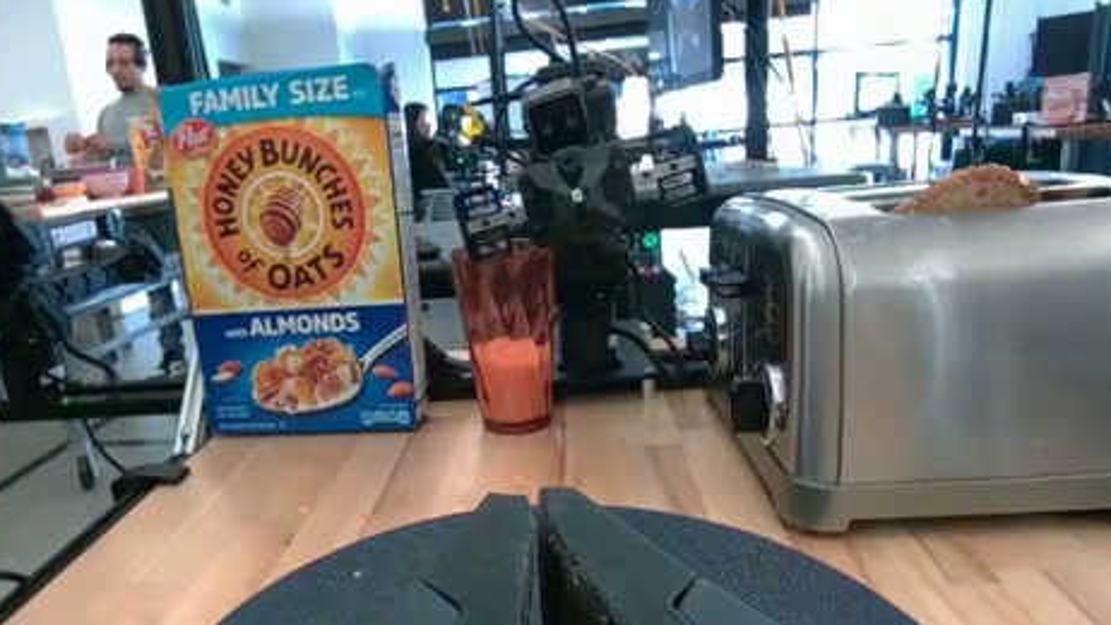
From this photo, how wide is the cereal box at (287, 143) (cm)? about 20.9 cm
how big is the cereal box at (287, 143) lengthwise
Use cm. about 31.1 cm
